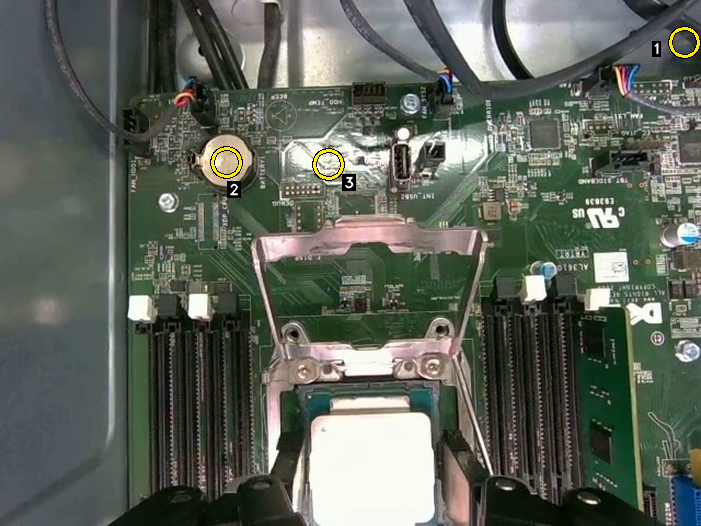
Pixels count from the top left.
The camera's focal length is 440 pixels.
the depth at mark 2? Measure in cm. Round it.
about 16 cm

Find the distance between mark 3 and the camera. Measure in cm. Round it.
about 17 cm

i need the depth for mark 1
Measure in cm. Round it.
about 18 cm

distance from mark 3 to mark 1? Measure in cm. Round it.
about 16 cm

